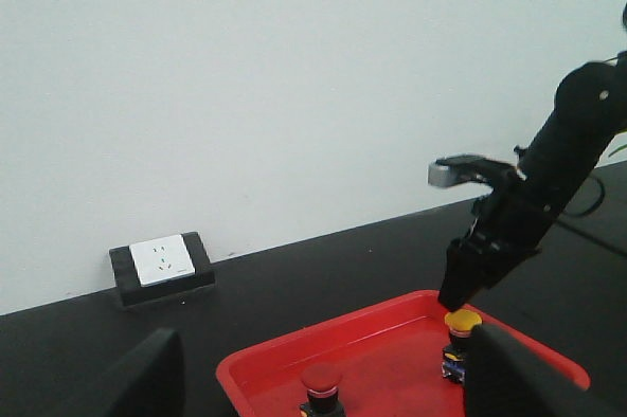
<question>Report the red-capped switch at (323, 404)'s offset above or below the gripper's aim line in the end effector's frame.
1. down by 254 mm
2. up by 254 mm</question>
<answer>1. down by 254 mm</answer>
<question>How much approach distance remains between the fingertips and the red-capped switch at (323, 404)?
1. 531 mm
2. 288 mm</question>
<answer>2. 288 mm</answer>
